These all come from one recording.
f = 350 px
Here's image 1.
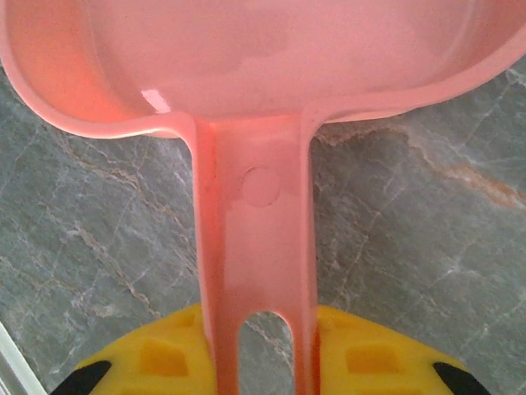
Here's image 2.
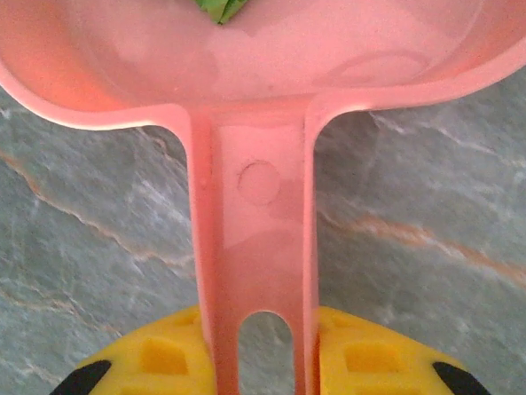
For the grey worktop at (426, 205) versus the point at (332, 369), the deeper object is the grey worktop at (426, 205).
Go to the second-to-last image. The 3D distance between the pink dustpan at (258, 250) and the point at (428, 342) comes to 67 mm.
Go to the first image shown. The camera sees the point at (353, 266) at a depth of 110 mm.
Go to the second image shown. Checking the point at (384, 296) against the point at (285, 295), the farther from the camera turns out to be the point at (384, 296).
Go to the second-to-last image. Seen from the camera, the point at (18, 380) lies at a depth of 146 mm.
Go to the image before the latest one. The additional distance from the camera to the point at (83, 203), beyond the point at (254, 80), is 20 mm.
